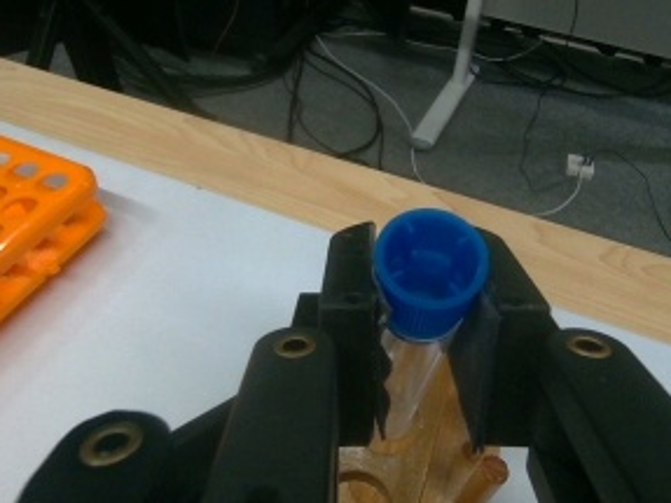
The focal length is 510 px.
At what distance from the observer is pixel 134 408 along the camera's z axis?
261 millimetres

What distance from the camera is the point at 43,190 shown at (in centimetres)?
29.6

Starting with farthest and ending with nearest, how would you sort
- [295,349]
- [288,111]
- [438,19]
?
[438,19]
[288,111]
[295,349]

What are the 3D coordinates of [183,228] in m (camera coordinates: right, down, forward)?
(-0.100, -0.016, 0.342)

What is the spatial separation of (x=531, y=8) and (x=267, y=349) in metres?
1.591

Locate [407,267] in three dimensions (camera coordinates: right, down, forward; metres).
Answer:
(0.013, 0.003, 0.089)

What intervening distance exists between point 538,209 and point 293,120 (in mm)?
753

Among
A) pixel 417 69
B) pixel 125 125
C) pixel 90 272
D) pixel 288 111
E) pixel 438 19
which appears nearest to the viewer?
pixel 90 272

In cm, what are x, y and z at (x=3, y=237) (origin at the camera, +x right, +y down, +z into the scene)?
(-17.1, -0.7, 26.9)

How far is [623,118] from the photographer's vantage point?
155.5cm

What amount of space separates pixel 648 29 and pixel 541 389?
5.175 feet

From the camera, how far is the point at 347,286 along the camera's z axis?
0.080 metres

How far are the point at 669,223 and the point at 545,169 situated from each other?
13.35 inches

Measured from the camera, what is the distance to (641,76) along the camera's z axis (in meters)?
1.728

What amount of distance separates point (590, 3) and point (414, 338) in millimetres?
1546

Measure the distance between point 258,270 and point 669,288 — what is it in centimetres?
27.9

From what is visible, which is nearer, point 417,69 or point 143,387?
point 143,387

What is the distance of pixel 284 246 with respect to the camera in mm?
332

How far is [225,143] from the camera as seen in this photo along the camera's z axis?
43.9cm

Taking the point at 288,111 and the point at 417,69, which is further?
the point at 417,69

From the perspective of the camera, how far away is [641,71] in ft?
5.748

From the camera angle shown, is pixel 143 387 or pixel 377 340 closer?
pixel 377 340

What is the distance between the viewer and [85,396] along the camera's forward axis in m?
0.264
